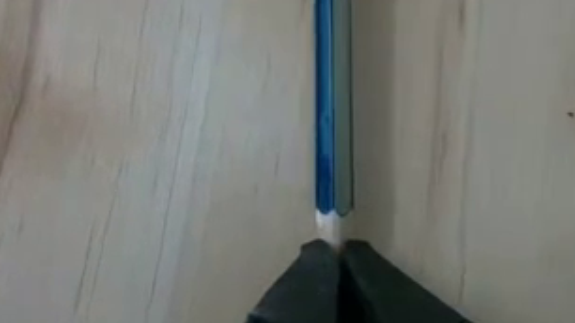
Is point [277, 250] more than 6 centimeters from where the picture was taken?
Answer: yes
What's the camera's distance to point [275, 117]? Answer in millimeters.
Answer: about 114 millimeters
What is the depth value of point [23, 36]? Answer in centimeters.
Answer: about 11.5 centimeters
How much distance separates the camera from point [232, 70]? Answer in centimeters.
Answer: about 11.5 centimeters
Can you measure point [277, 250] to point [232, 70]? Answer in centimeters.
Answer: about 3.5 centimeters
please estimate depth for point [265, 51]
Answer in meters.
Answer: about 0.116 meters
